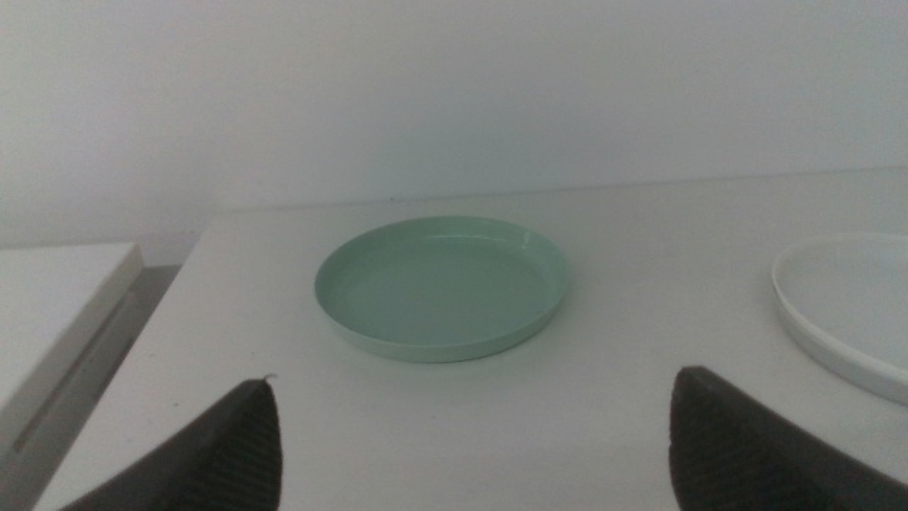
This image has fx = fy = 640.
the mint green bowl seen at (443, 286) lateral displacement from the gripper axis - left: 11 millimeters
the mint green bowl forward offset from fingertips along the approach axis - 343 millimeters
